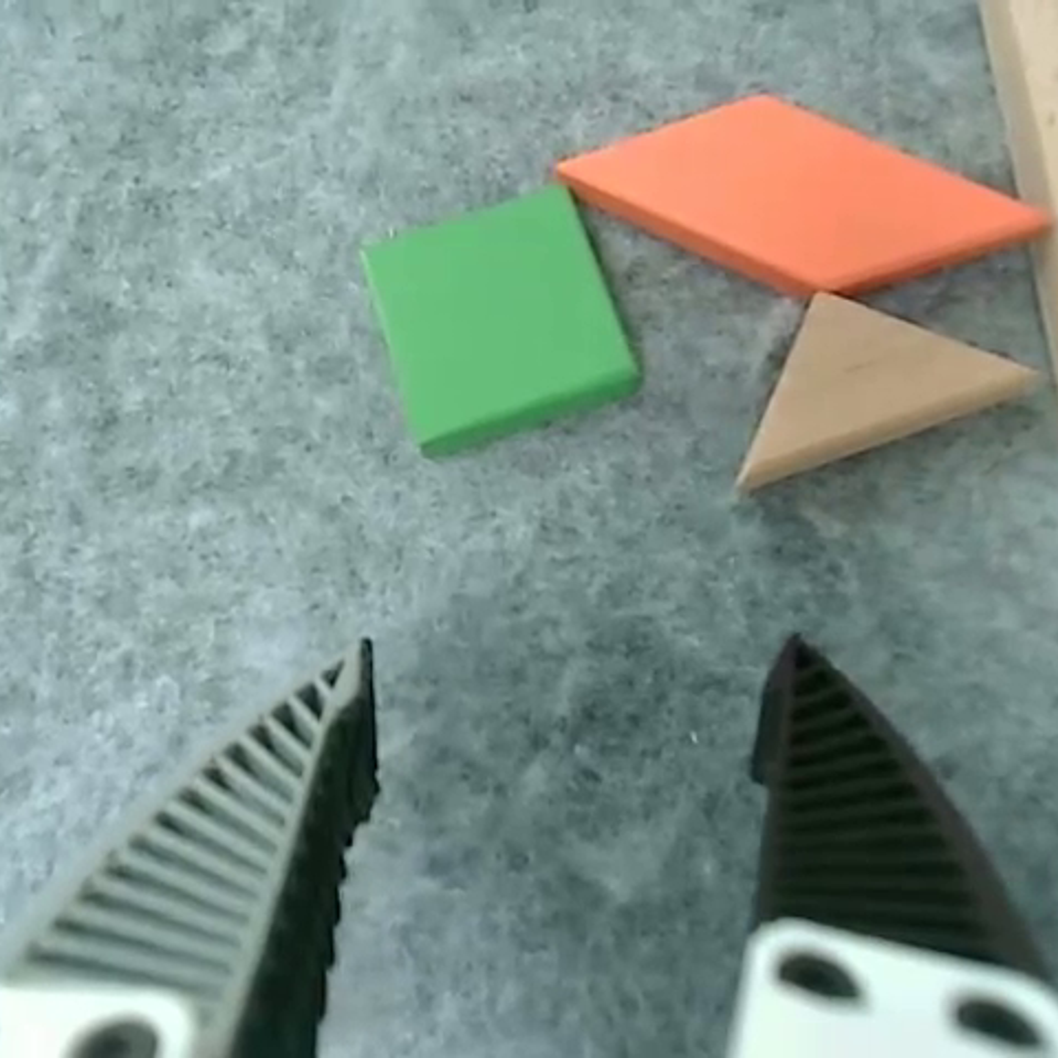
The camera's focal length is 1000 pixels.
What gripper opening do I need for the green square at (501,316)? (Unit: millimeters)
I'd put it at 33 mm.
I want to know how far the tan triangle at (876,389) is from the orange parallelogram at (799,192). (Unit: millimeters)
Close to 32 mm.
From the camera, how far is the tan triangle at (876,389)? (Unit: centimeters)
That's 13.8 cm.
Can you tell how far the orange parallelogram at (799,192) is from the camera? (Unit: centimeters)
Roughly 14.7 cm from the viewpoint.
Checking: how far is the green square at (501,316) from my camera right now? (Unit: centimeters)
The camera is 14.4 cm from the green square at (501,316).
